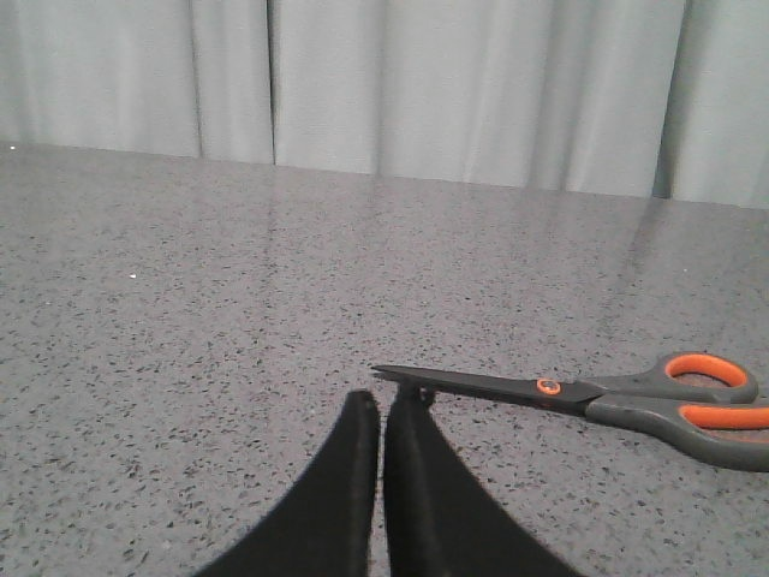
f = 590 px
How much lateral travel brings the tool tip in line with the scissors seen at [577, 396]?
A: 9 centimeters to the right B: 9 centimeters to the left
Answer:
A
How far in the gripper's pointing direction does the scissors seen at [577, 396] lie beyond the fingertips?
A: 6 centimeters B: 20 centimeters C: 9 centimeters D: 13 centimeters
Answer:
D
